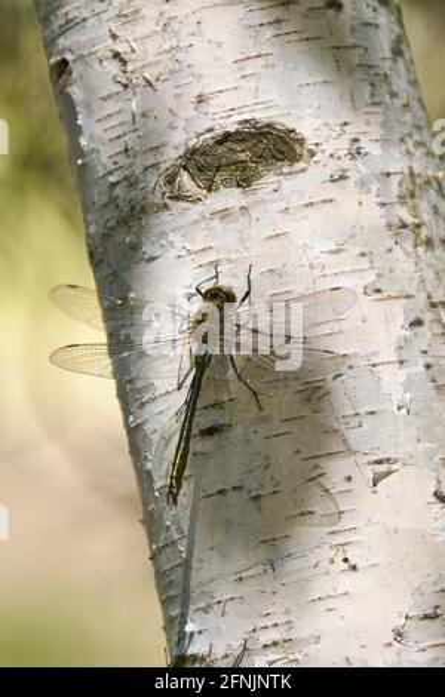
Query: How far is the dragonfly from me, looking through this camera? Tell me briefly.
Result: I'd estimate 51.0 cm.
